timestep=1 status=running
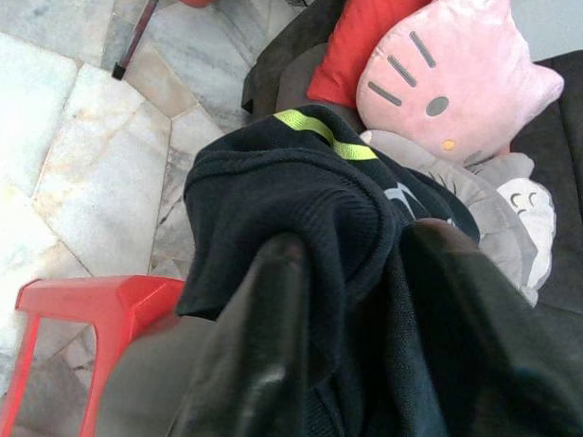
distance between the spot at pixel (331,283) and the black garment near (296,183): 2.8cm
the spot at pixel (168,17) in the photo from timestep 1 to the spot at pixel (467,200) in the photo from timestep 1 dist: 93.4cm
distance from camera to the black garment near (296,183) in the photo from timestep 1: 9.7cm
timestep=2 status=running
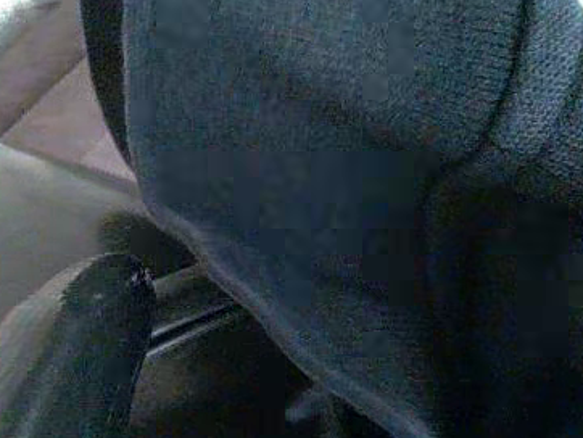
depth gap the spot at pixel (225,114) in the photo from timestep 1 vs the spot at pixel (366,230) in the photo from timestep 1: 104.3cm
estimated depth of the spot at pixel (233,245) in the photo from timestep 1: 9.7cm
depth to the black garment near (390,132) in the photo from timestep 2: 9.4cm
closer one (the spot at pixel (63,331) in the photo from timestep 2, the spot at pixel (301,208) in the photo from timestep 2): The spot at pixel (63,331) in the photo from timestep 2
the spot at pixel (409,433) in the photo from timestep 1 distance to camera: 9.3cm
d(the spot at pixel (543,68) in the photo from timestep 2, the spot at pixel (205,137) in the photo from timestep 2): 4.7cm
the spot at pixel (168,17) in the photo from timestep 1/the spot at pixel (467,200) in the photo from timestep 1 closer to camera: The spot at pixel (467,200) in the photo from timestep 1
